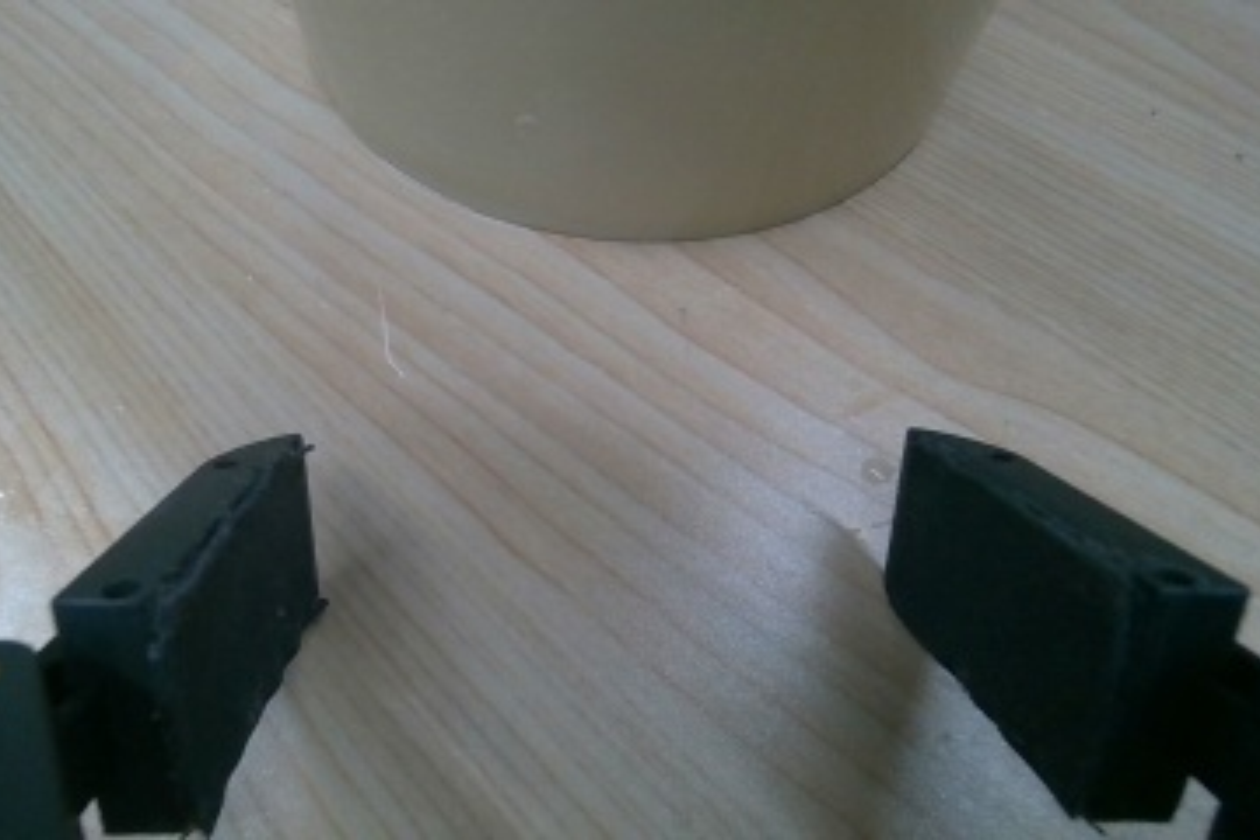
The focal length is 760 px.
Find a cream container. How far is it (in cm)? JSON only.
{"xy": [638, 106], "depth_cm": 11.0}
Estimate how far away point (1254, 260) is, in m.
0.13
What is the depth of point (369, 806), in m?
0.09
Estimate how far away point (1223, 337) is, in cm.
12.2
